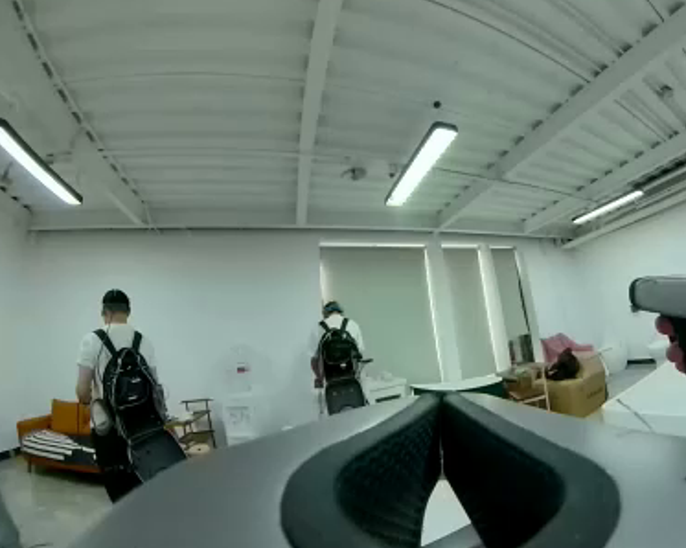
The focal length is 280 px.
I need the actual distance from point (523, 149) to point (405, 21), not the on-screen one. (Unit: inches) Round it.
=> ~61 in
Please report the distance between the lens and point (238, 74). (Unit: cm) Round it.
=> The camera is 149 cm from point (238, 74).
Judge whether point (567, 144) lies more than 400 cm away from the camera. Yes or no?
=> No.
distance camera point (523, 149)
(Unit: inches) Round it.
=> It's roughly 76 in from the lens.
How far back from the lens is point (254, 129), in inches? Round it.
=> 79 in, roughly.
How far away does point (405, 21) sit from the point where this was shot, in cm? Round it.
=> That's 111 cm.
